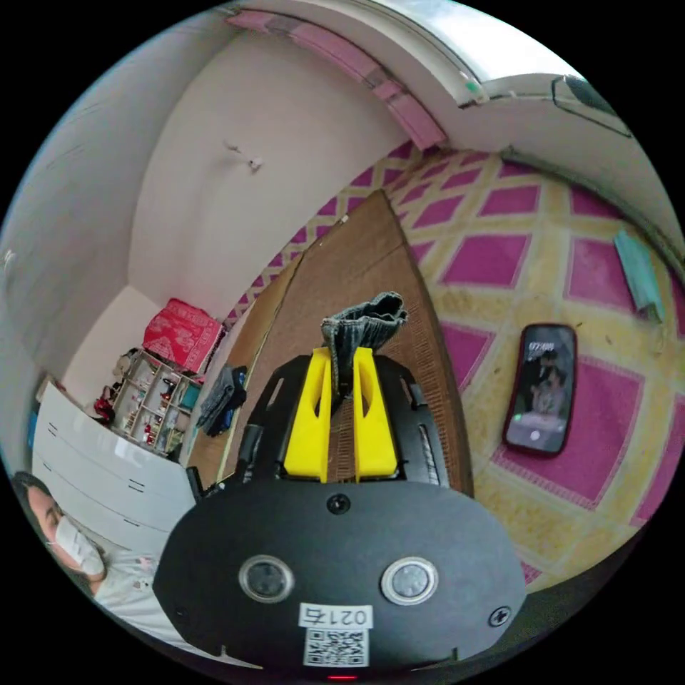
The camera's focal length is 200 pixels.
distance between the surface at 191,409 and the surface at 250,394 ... 307 cm
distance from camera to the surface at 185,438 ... 232 cm
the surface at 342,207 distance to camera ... 180 cm
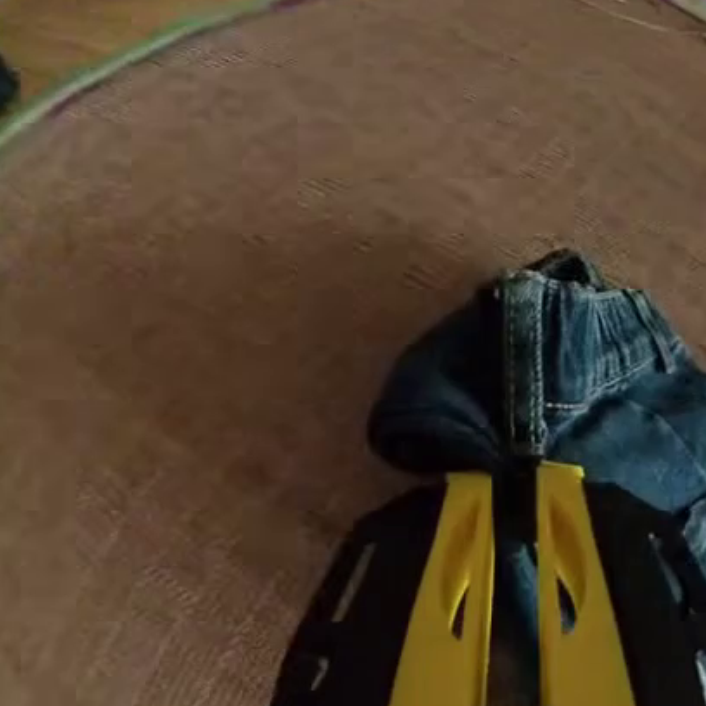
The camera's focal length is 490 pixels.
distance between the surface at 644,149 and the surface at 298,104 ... 47 cm
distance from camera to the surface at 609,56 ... 79 cm
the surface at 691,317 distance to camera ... 44 cm
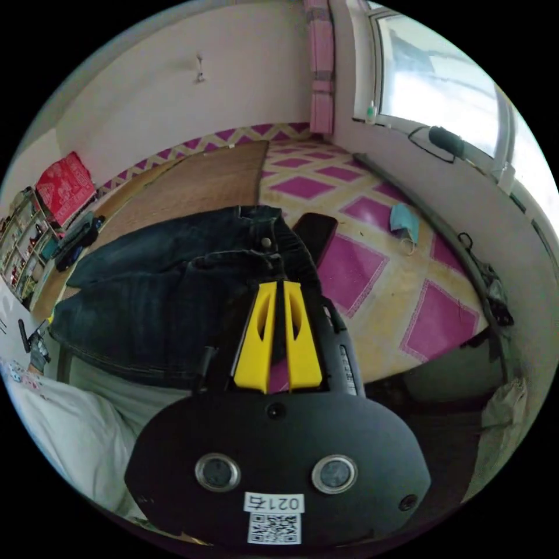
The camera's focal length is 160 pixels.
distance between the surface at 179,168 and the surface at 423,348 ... 199 cm
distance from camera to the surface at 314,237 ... 40 cm
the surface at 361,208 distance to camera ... 50 cm
